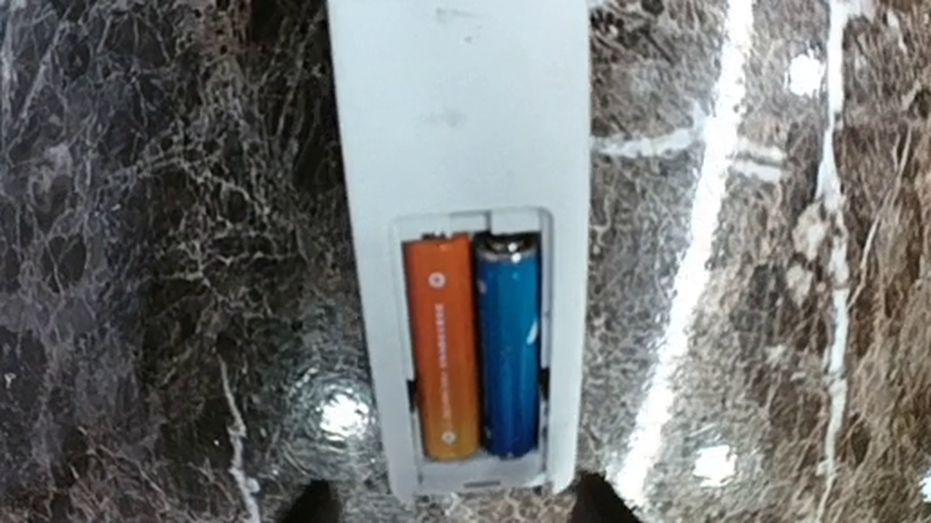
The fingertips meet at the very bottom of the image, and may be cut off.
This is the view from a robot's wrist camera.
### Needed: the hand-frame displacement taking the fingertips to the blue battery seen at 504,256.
Right 0.007m, then up 0.038m, then forward 0.017m.

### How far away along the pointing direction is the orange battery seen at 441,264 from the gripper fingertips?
0.016m.

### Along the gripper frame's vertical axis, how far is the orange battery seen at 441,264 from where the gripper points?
Up 0.038m.

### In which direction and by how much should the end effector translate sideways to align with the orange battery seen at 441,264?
Left 0.003m.

